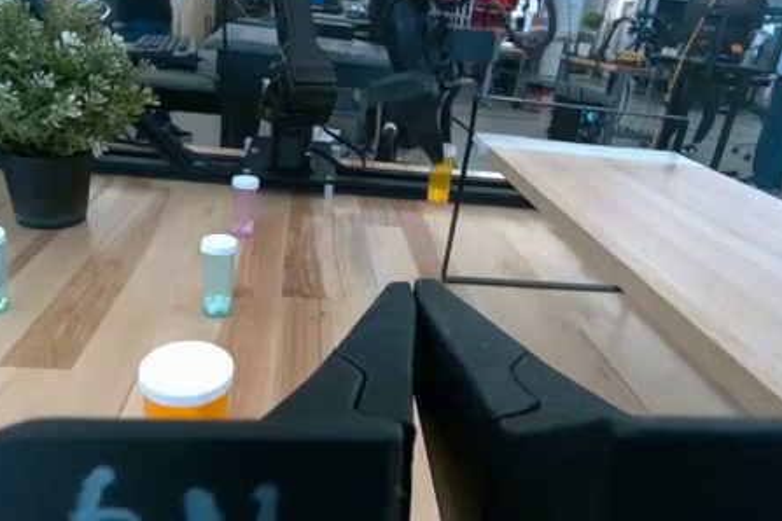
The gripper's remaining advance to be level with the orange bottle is 12.5 cm.
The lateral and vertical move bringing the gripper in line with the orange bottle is 9.2 cm to the left and 11.3 cm down.
